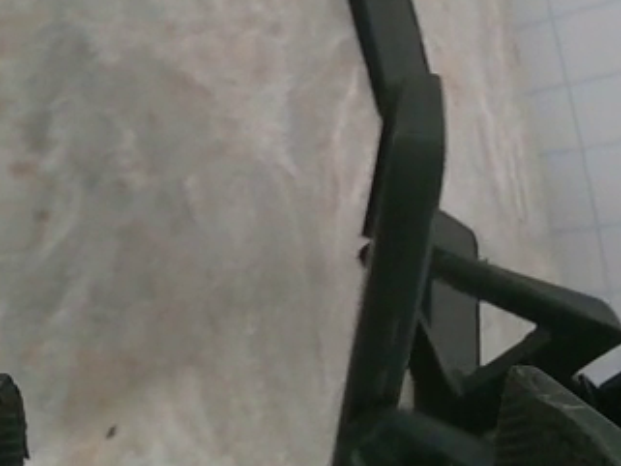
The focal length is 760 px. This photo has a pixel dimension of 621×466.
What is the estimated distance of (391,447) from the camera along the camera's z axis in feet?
0.51

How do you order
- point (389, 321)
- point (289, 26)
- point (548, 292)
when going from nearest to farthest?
point (389, 321), point (548, 292), point (289, 26)

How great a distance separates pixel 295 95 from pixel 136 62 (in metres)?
0.12

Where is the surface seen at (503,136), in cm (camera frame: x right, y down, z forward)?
(16.6, -8.4, 66.1)

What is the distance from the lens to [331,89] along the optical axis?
432mm

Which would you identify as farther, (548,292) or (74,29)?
(74,29)

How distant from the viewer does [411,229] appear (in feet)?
0.45

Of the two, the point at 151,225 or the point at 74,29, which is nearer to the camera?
the point at 74,29

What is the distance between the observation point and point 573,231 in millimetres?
792

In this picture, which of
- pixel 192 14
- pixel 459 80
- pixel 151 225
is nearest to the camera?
pixel 151 225

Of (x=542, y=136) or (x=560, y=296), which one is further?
(x=542, y=136)

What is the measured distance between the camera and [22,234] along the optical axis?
0.820 ft

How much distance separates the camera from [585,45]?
0.77m

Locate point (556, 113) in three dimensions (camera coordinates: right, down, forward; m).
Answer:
(0.251, -0.124, 0.788)

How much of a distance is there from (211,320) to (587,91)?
57.6cm

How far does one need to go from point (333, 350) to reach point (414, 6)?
25.3 cm

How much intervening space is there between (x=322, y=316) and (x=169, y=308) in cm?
10.9

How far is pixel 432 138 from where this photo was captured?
14.2cm

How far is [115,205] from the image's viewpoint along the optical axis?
28.6cm

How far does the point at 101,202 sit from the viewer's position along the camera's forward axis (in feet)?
0.92

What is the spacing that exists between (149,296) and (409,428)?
0.16m

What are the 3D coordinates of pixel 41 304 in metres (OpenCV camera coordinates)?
(-0.091, 0.024, 0.254)

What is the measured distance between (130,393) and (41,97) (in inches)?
4.45
